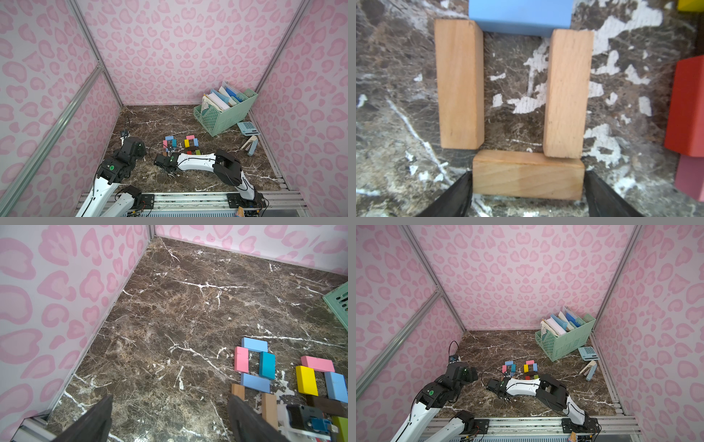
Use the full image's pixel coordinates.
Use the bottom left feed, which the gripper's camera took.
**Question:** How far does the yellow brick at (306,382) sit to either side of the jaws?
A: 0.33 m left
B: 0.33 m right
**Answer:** B

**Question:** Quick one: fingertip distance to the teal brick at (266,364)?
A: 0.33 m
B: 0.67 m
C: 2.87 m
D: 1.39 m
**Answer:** A

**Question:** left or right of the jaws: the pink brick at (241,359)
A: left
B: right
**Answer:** B

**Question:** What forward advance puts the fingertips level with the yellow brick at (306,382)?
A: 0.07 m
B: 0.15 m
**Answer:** B

